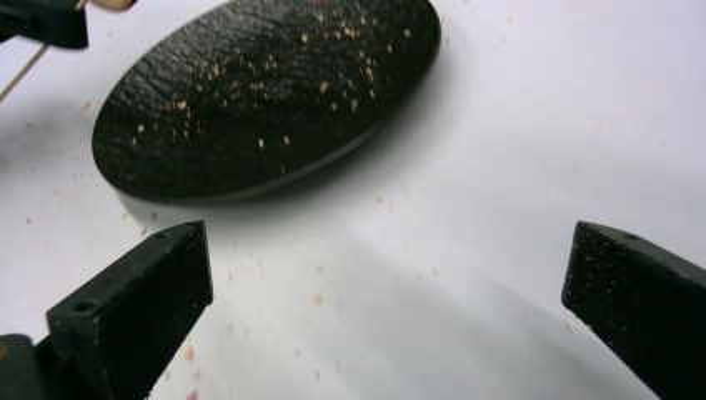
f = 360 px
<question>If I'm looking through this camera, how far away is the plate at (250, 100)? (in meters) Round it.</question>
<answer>Approx. 0.21 m.</answer>
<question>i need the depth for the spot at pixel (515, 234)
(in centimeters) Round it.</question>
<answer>Approx. 13 cm.</answer>
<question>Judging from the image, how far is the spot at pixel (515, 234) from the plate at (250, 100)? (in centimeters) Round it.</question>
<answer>Approx. 16 cm.</answer>
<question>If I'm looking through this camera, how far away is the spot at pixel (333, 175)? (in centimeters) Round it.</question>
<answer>Approx. 17 cm.</answer>
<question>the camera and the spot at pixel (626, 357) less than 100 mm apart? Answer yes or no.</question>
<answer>Yes.</answer>
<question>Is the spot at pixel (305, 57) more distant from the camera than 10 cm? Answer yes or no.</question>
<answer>Yes.</answer>
